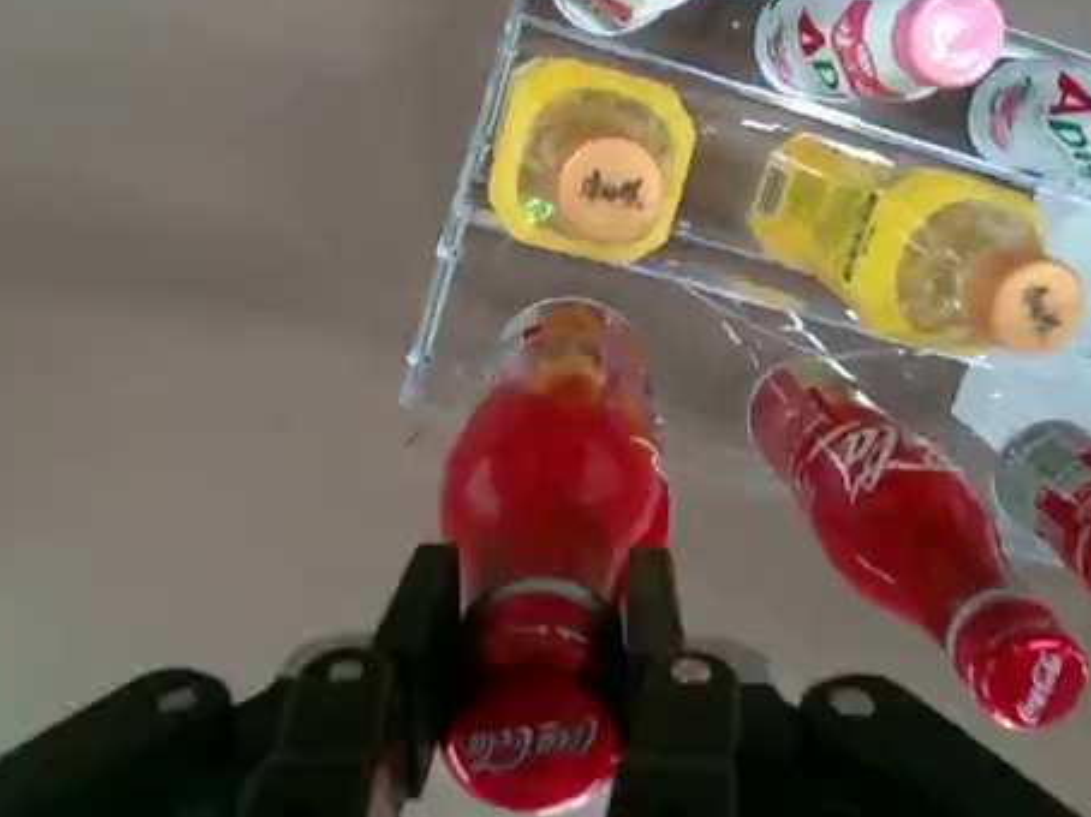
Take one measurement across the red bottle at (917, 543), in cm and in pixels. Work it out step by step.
Actual span ≈ 4.5 cm
Endpoints: (868, 597), (970, 488)
Apparent span = √((970 - 868)² + (597 - 488)²) = 149 px
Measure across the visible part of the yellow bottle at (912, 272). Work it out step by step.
Actual span ≈ 5.9 cm
Endpoints: (897, 337), (938, 169)
Apparent span = √((938 - 897)² + (337 - 169)²) = 173 px
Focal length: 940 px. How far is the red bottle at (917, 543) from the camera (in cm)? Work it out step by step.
Distance from the camera = focal length · actual span / apparent span = 940 · 4.5 / 149 = 28.4 cm
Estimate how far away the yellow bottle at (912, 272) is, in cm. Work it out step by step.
Distance from the camera = focal length · actual span / apparent span = 940 · 5.9 / 173 = 32.1 cm
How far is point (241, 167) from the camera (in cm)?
53.9
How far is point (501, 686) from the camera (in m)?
0.128
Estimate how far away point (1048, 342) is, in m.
0.273
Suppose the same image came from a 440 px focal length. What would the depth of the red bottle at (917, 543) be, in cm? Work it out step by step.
Distance from the camera = focal length · actual span / apparent span = 440 · 4.5 / 149 = 13.3 cm
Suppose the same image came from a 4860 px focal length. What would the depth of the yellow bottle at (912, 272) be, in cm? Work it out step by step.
Distance from the camera = focal length · actual span / apparent span = 4860 · 5.9 / 173 = 165.7 cm
